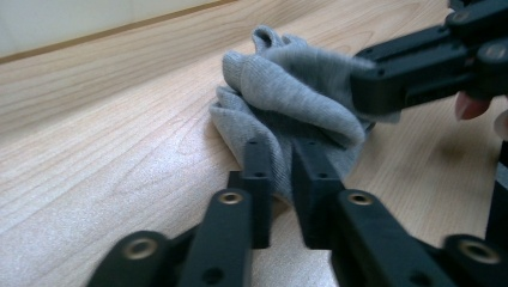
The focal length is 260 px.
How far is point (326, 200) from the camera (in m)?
0.072
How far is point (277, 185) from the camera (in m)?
0.095
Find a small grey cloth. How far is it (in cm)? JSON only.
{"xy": [284, 102], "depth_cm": 9.4}
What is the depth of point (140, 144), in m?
0.115
